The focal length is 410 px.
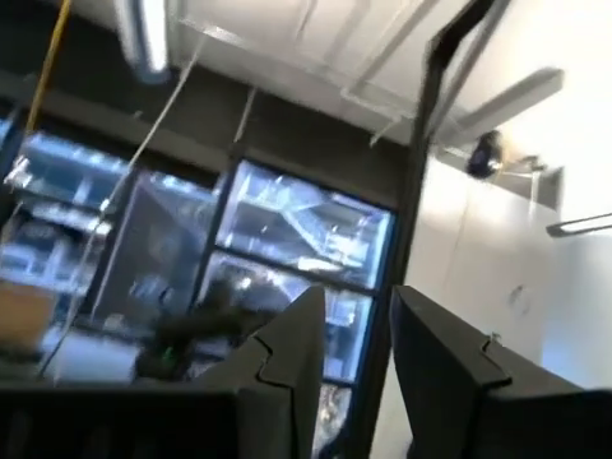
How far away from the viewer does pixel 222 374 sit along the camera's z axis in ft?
0.204

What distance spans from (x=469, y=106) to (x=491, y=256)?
48.77 inches

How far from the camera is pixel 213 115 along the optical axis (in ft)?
11.062

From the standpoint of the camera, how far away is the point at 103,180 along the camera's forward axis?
9.999ft

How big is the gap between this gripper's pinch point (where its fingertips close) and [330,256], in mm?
3296

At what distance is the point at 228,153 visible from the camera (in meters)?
3.339

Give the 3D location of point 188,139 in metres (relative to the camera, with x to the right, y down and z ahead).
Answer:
(-0.926, -0.708, 3.295)

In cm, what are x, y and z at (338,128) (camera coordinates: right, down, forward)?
(28.6, -88.1, 359.1)

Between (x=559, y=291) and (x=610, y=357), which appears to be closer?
(x=610, y=357)

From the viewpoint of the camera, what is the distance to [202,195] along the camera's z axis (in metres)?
3.273

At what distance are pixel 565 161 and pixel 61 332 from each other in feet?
11.766

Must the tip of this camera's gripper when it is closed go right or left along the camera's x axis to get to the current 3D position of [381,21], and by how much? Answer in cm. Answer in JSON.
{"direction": "right", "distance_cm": 44.4}

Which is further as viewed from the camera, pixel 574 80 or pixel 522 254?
pixel 522 254

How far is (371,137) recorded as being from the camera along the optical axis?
363.8cm

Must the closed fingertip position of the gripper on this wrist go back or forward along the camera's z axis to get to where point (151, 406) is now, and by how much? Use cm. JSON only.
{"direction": "back", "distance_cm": 7.4}

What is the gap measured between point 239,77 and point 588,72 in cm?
247.6

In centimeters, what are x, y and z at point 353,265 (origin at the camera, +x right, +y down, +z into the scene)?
(40.0, 30.2, 342.1)

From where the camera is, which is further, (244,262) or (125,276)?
(244,262)

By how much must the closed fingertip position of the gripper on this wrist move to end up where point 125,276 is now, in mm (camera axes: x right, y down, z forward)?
(-452, 93, 907)

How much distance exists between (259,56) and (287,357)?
3.325m

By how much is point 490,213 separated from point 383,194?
3.017ft

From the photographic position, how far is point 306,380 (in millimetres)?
67

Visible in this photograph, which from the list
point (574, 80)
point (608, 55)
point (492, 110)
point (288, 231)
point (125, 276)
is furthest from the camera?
point (288, 231)

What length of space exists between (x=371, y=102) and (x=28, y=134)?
2.513 metres

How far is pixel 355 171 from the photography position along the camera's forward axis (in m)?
3.553

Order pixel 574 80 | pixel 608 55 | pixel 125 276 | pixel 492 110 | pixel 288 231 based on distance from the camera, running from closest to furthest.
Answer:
pixel 125 276 → pixel 608 55 → pixel 574 80 → pixel 492 110 → pixel 288 231

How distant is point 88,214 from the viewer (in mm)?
2896
